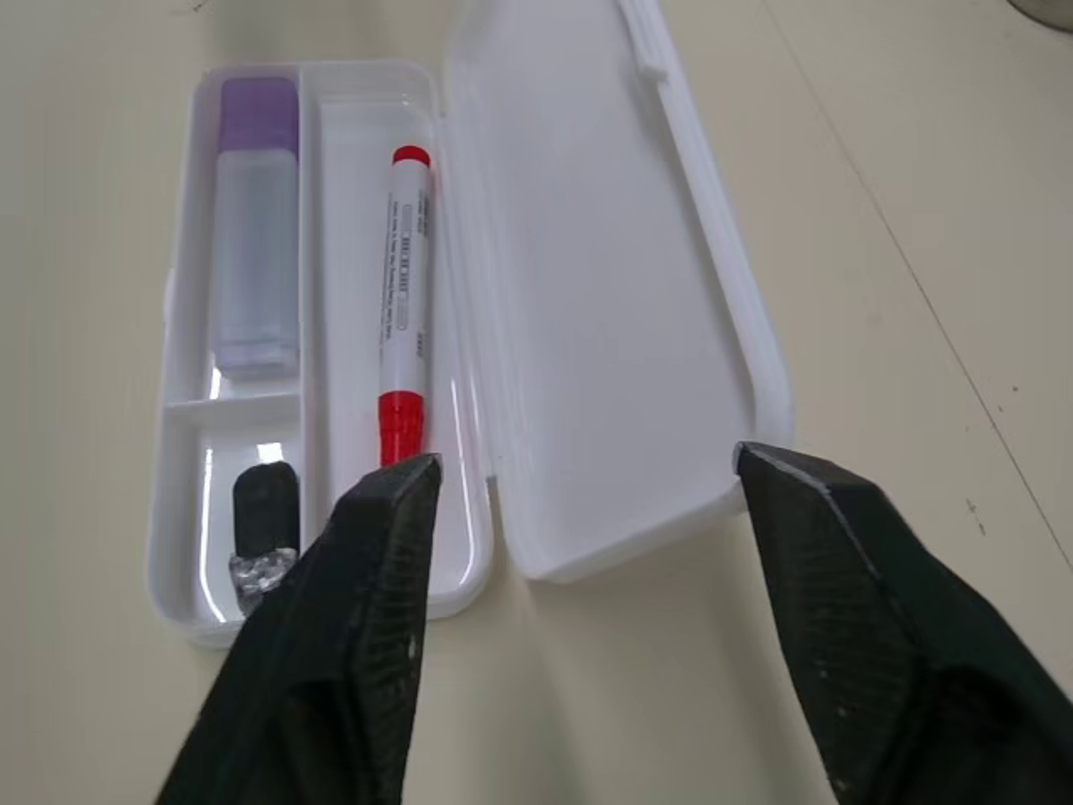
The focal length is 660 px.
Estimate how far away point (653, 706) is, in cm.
17.4
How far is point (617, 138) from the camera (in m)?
0.14
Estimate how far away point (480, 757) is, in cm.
16.5
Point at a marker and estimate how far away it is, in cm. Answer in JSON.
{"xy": [404, 302], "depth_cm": 20.5}
